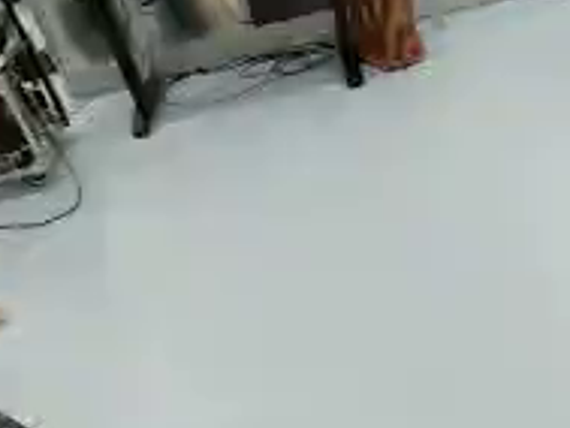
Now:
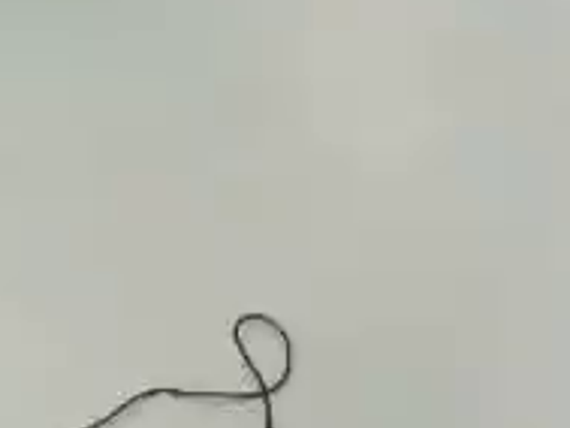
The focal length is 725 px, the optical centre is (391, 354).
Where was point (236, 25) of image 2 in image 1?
[509, 220]
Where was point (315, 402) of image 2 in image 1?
out of view
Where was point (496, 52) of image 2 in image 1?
out of view
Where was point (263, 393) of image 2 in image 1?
out of view
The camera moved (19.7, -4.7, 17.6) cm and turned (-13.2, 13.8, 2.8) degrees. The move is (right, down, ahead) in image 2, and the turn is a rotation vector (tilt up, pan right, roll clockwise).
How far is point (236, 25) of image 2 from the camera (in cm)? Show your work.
Match in image 1: (509, 220)
Lens distortion: small
With the camera's turn undone = (509, 220) rotated by (13.2, -13.8, -2.8) degrees = (323, 36)
Shift in x = 323 - 236 = 87 px
Pixels from centre = 323 - 391 = -68 px
Depth = (focal length × move right - pixels from centre × move ahead) / shift = (725 × 19.7 - (-68) × 17.6) / 87 = (14282.5 - (-1196.8)) / 87 = 15479.3 / 87 = 177.9 cm
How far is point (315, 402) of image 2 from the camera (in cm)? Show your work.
Match in image 1: out of view, so can't triangulate
Estimated depth ≈ 117.6 cm
